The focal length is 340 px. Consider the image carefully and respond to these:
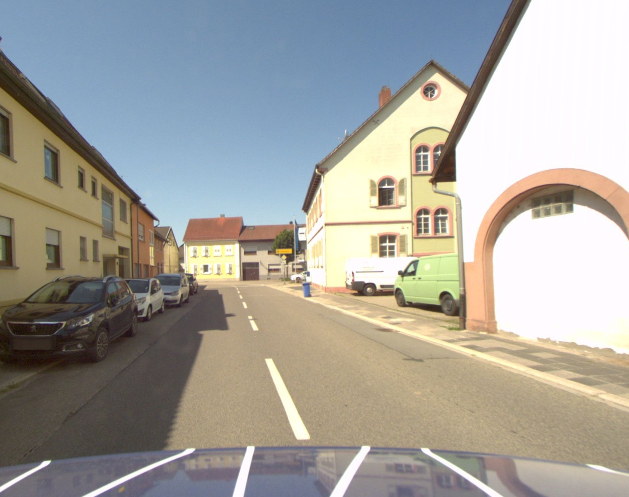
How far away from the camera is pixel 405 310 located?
13925mm

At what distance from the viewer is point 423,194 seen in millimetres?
23826

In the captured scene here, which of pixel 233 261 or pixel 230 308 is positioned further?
pixel 233 261

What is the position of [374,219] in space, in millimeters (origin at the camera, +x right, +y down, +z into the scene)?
(3557, -1773, 23268)

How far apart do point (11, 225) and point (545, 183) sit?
1249 cm

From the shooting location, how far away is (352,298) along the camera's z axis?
1925cm

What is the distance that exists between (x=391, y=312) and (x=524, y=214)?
6387 mm

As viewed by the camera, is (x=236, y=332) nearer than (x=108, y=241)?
Yes

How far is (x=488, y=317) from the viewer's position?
8359 mm

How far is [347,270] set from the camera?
71.7ft

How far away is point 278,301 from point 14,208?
12.6 metres

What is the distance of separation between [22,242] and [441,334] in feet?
38.7

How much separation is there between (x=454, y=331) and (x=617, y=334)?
11.0ft

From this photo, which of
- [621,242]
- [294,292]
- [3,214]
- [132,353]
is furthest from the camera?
[294,292]

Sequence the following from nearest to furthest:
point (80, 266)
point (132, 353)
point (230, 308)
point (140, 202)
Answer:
point (132, 353) → point (80, 266) → point (230, 308) → point (140, 202)

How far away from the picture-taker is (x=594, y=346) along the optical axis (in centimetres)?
650

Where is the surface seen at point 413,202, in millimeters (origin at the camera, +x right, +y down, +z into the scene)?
(5991, -2823, 23671)

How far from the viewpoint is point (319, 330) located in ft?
31.2

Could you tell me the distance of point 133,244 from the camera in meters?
21.2

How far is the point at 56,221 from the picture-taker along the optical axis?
10.7 meters

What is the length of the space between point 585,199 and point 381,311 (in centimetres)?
785

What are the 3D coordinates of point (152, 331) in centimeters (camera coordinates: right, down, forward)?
(-486, 246, 932)

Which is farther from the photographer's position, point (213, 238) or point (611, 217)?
point (213, 238)
